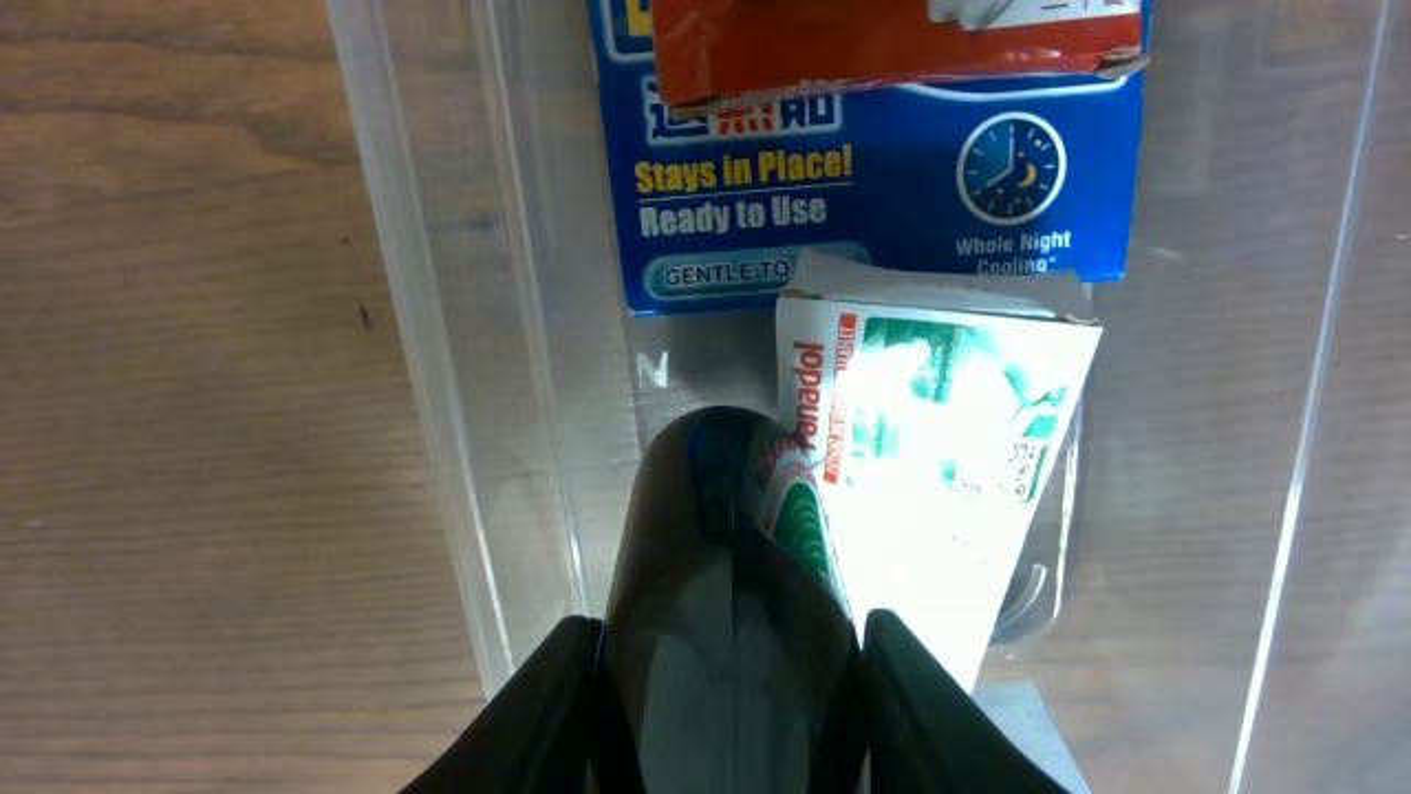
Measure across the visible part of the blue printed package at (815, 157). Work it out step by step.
Real size ≈ 9.8 cm
Edge pixels: (609, 157), (1136, 157)
Size in pixels = 1136 − 609 = 527 px
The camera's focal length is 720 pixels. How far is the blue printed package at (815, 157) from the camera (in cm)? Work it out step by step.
Distance from the camera = focal length × real size ÷ size in pixels = 720 × 9.8 ÷ 527 = 13.4 cm
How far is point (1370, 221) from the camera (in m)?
0.168
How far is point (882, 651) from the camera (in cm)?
8.0
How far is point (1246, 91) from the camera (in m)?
0.160
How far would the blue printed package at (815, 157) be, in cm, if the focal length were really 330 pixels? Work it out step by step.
Distance from the camera = focal length × real size ÷ size in pixels = 330 × 9.8 ÷ 527 = 6.1 cm
